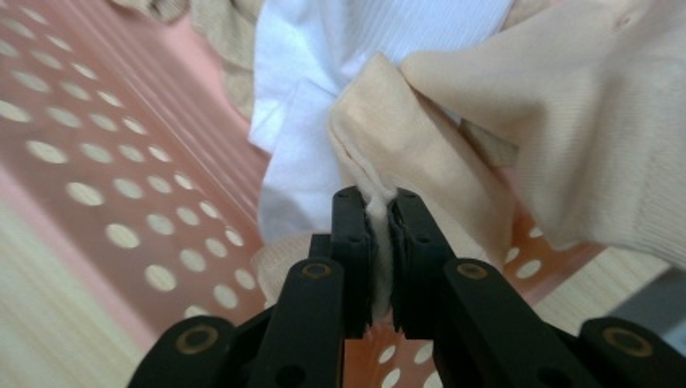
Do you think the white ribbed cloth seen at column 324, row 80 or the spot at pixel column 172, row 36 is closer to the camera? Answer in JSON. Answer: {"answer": "white ribbed cloth seen at column 324, row 80"}
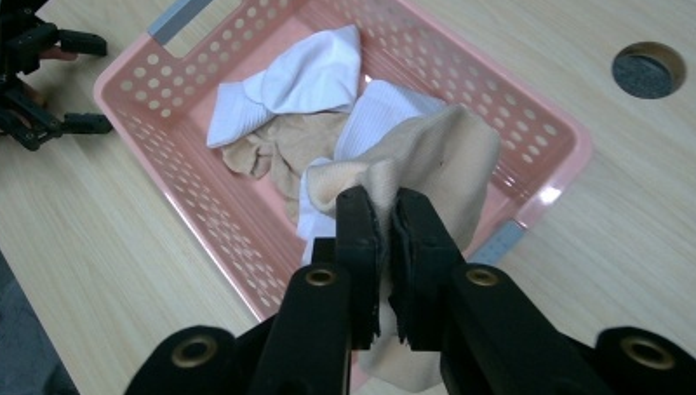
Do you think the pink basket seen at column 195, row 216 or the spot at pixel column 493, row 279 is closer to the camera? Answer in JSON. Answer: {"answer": "spot at pixel column 493, row 279"}
